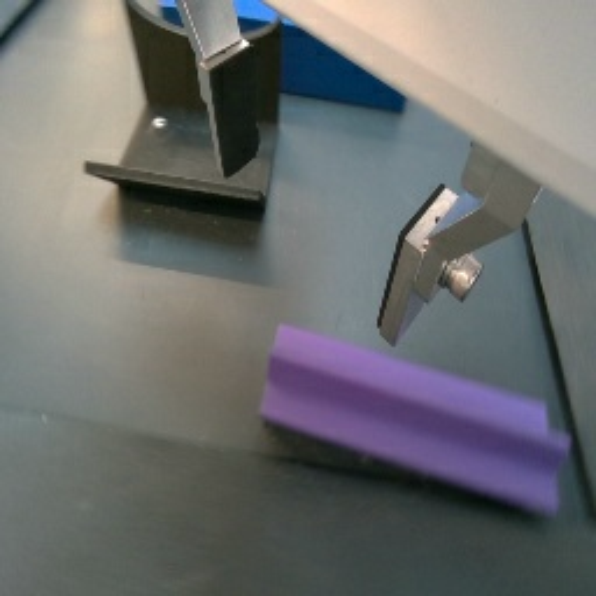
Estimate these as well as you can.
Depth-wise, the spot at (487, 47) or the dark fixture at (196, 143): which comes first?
spot at (487, 47)
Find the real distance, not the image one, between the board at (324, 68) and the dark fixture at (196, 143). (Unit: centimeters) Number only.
12.7
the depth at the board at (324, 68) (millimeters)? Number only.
328
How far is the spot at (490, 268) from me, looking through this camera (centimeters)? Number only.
27.0
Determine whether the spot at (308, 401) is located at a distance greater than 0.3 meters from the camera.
nope
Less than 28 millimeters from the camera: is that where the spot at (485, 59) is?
nope
